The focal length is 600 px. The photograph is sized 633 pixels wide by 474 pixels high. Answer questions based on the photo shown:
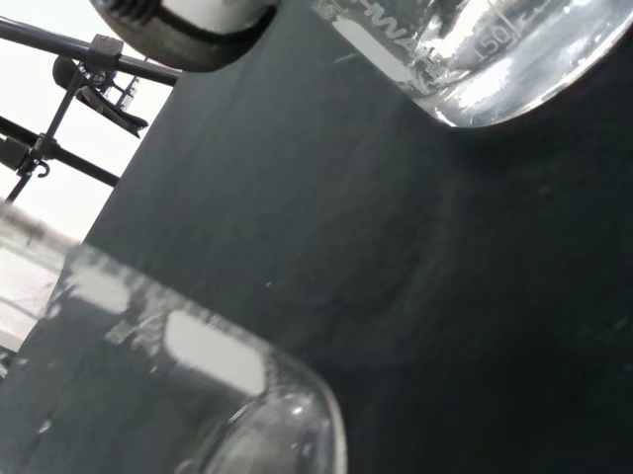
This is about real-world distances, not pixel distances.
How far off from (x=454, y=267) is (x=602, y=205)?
31 mm

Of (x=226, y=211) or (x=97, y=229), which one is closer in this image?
(x=226, y=211)

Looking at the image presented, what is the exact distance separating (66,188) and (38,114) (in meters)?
0.44

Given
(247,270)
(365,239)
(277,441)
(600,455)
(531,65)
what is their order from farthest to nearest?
(247,270), (365,239), (531,65), (277,441), (600,455)

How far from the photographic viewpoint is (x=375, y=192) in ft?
0.55

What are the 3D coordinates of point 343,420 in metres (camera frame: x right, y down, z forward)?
(0.005, 0.038, 0.125)

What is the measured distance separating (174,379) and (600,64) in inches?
3.94

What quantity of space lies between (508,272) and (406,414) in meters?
0.03

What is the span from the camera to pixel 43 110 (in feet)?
8.82

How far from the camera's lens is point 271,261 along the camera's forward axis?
198 mm

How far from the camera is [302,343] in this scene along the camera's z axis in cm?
15.5

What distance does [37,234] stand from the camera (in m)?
0.10

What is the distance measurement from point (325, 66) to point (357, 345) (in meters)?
0.16

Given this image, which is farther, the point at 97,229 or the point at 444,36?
the point at 97,229

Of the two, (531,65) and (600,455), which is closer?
(600,455)

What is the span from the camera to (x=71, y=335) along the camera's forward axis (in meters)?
0.10

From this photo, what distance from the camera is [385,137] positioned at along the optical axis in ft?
0.59

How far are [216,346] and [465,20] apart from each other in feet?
0.28

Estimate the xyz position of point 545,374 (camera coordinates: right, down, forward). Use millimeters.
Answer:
(35, 21, 93)

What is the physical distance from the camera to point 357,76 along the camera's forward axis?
0.23 meters

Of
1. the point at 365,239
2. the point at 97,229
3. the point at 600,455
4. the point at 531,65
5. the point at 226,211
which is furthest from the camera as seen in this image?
the point at 97,229

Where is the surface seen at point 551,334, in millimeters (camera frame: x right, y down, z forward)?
(37, 15, 96)

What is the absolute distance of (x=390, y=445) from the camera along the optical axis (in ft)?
0.36
